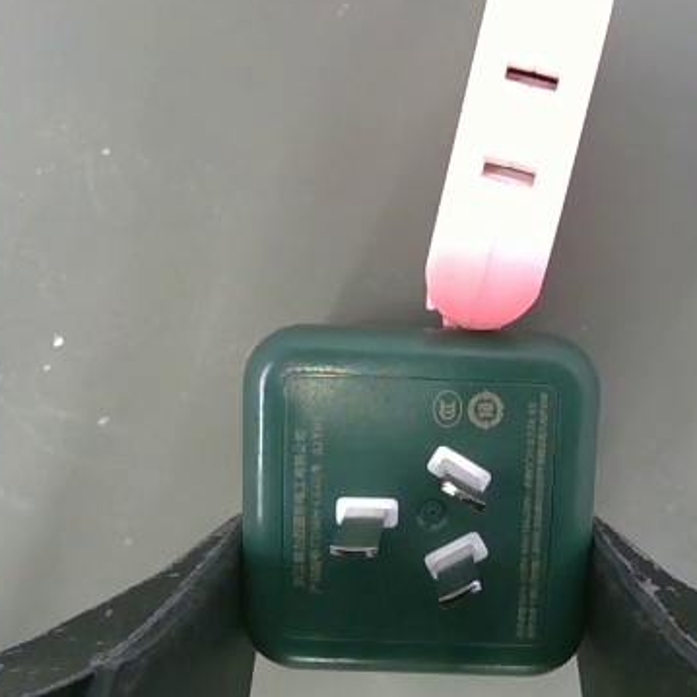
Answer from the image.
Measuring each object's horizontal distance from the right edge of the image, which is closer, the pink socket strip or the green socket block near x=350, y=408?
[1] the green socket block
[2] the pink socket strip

[2] the pink socket strip

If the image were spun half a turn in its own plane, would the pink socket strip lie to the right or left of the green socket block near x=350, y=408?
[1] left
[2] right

[1] left

